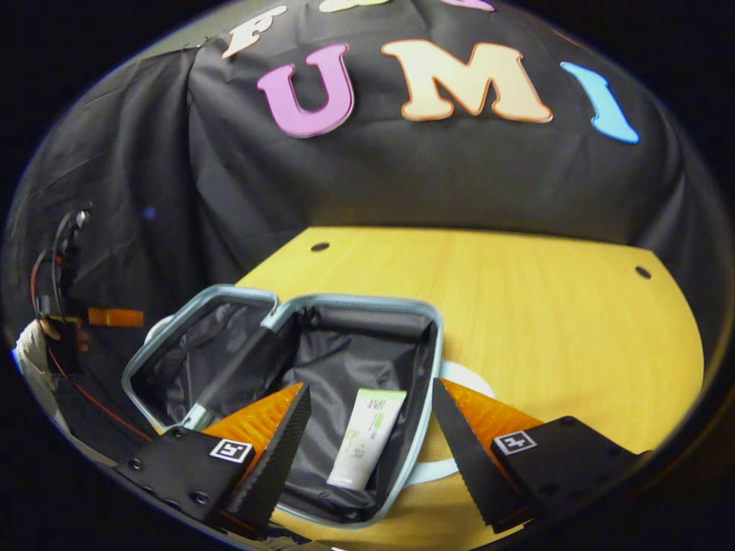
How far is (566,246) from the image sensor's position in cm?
45.8

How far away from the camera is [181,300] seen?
784 mm

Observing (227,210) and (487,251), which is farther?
(227,210)

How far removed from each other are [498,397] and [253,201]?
837 mm

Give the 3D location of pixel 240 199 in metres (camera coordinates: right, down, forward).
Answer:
(-0.418, -0.289, 0.698)

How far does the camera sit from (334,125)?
0.484m

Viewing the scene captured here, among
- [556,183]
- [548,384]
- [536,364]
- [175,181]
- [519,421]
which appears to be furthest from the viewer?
[175,181]

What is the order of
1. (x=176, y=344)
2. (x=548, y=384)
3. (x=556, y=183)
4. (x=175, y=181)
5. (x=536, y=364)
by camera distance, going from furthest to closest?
(x=175, y=181) > (x=556, y=183) > (x=176, y=344) > (x=536, y=364) > (x=548, y=384)

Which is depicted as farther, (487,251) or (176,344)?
(487,251)

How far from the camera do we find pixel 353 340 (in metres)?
0.339

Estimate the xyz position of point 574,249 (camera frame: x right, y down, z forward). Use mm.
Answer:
(513, -77, 444)

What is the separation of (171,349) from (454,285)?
568 millimetres

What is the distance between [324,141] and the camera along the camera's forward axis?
527 millimetres

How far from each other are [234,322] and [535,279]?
22.70 inches

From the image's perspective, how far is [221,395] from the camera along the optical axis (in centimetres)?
21.3

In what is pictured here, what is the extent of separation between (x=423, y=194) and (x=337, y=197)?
0.745ft

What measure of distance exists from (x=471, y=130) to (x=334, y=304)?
521 millimetres

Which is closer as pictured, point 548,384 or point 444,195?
point 548,384

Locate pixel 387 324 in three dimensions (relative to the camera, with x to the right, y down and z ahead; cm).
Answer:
(2.6, 7.3, 31.6)

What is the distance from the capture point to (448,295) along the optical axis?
16.98 inches

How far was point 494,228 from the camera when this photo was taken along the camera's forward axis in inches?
22.27

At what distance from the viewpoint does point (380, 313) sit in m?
0.320

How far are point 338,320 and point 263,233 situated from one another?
572 millimetres
